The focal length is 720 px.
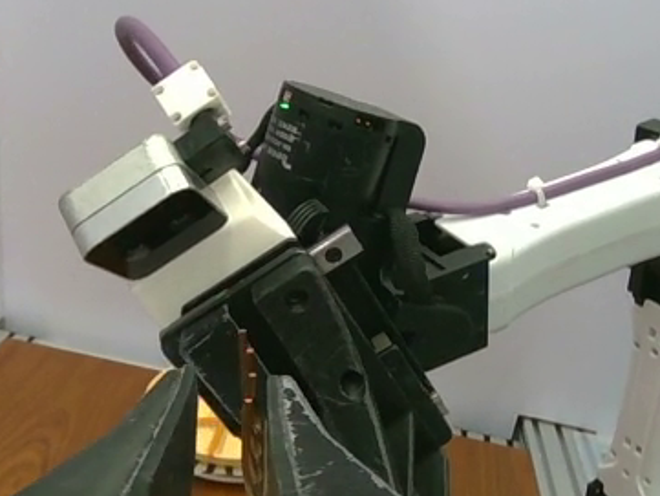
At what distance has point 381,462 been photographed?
22.4cm

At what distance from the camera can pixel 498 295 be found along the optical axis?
1.253 feet

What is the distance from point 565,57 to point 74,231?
2.254 feet

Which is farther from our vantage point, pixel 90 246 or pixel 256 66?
pixel 256 66

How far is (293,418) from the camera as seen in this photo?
113 mm

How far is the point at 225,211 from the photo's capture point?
23.7 centimetres

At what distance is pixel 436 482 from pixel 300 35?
2.095ft

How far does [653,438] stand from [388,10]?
498mm

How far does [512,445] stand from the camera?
3.081 feet

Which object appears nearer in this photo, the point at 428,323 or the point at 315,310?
the point at 315,310

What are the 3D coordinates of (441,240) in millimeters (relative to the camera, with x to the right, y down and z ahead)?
(59, -4, 387)

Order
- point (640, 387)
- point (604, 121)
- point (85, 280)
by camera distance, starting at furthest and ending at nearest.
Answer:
point (85, 280) → point (604, 121) → point (640, 387)

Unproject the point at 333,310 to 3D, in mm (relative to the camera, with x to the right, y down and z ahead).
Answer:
(1, 20, 234)

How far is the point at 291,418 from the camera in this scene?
118 millimetres

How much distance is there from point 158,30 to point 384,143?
59.6 centimetres

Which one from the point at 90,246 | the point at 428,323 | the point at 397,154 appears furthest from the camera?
the point at 428,323

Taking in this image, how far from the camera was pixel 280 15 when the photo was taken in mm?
802

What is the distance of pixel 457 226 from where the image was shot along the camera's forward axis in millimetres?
399

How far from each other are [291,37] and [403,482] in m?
0.655

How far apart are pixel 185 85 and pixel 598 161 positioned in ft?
2.232

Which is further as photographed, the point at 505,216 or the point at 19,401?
the point at 19,401

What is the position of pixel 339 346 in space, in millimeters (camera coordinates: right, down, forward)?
(3, 32, 233)

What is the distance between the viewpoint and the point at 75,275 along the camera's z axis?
96.0 centimetres
